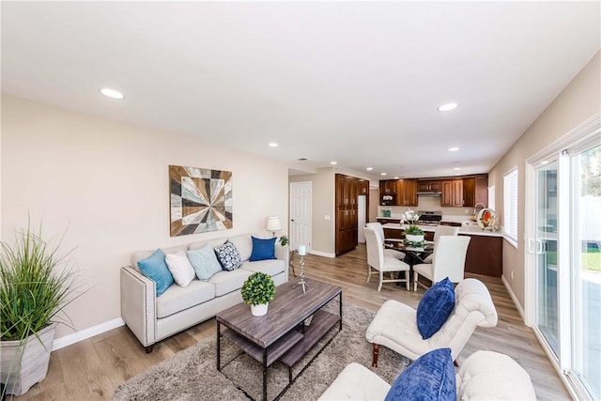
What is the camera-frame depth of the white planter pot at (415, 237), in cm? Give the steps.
Edge pixels: (405, 237), (424, 238)
Real size across the line of sight ≈ 33.5 cm
Size in pixels = √((424 − 405)² + (238 − 237)²) = 19 px
Focal length ≈ 220 px
Distance from the camera = focal length × real size / size in pixels = 220 × 33.5 / 19 = 387.9 cm
